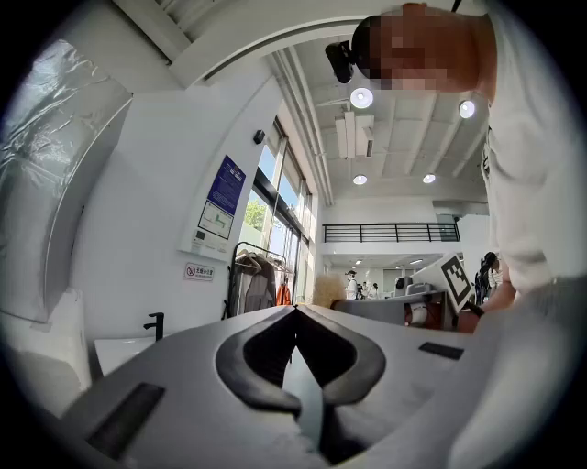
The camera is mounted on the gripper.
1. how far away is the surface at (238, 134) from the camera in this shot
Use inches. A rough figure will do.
46 in from the camera.
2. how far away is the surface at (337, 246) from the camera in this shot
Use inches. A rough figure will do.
213 in from the camera.
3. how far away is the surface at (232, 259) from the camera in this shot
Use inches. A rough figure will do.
45 in from the camera.
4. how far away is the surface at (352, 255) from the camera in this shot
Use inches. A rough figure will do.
205 in from the camera.
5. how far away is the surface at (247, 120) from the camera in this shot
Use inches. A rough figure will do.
49 in from the camera.
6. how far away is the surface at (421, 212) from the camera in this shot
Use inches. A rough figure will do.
180 in from the camera.
